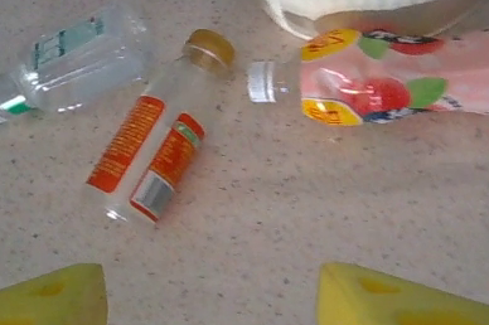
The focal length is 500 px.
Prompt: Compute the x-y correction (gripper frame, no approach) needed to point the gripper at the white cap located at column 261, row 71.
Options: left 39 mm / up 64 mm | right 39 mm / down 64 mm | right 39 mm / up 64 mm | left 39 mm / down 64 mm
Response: right 39 mm / down 64 mm

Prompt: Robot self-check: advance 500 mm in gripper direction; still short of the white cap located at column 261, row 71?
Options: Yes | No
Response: No

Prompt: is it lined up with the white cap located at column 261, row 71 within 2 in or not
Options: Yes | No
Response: No

